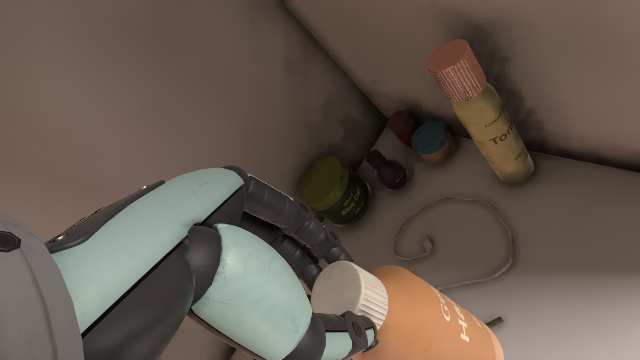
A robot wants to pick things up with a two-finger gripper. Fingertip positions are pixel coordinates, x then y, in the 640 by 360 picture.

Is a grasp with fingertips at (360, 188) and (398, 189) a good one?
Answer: No

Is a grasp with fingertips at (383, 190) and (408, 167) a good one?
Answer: No

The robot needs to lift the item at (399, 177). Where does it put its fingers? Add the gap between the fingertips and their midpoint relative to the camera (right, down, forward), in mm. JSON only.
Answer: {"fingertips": [[373, 180], [396, 156]], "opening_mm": 49, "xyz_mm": [99, -17, 481]}

